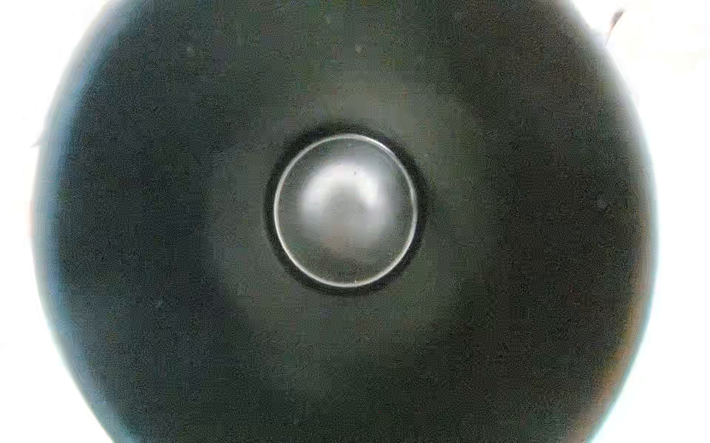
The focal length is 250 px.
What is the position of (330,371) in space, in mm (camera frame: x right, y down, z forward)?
(-6, 60, 101)

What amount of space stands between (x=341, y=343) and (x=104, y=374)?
8.1 centimetres

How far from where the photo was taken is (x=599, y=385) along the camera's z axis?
0.061m

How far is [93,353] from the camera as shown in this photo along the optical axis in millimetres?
60

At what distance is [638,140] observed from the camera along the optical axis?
0.203 feet

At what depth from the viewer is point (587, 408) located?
61mm

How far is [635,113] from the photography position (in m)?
0.063

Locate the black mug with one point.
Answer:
(154, 230)

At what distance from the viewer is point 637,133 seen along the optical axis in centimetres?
6.2

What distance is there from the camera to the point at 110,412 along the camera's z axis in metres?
0.057

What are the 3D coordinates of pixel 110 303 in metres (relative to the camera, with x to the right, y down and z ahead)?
(-0.063, 0.022, 0.066)

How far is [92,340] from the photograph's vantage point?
0.200ft
